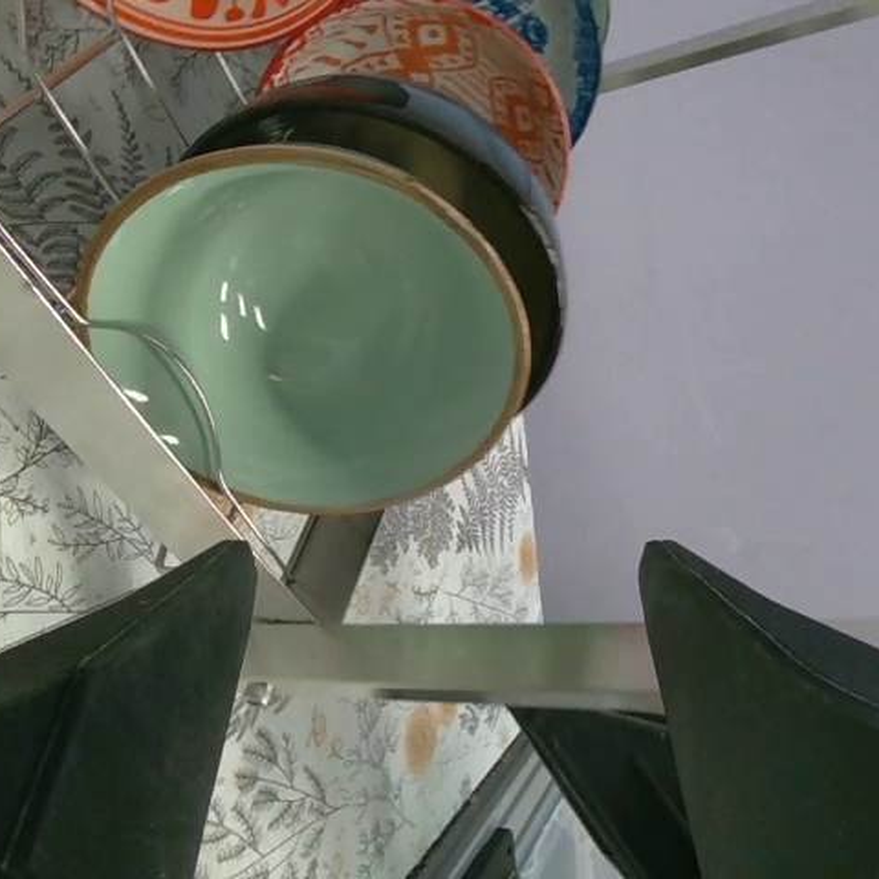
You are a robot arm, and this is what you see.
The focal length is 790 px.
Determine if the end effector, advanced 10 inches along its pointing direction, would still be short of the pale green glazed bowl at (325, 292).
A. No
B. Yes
A. No
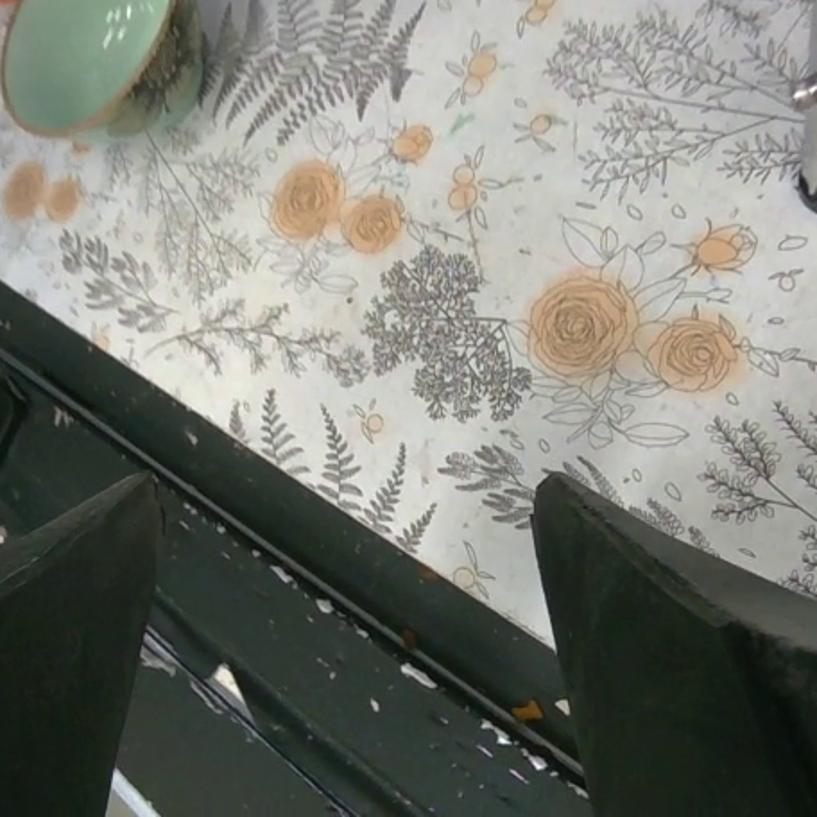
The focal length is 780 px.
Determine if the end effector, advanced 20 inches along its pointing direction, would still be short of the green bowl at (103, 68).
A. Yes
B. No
B. No
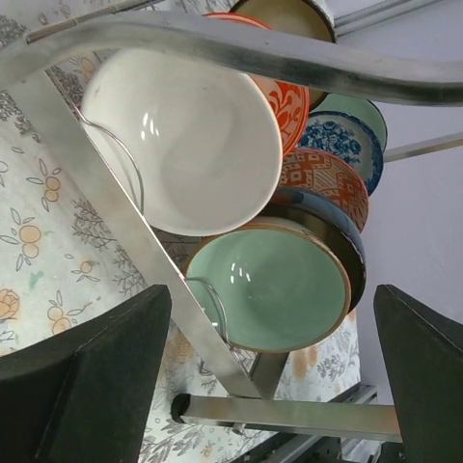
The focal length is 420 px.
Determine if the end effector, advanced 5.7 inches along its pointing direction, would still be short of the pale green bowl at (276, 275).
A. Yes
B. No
B. No
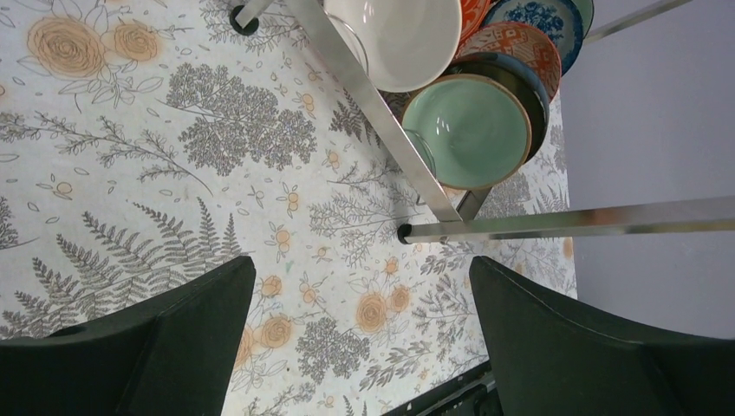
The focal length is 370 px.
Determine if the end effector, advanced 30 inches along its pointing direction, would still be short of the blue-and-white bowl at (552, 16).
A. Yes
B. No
B. No
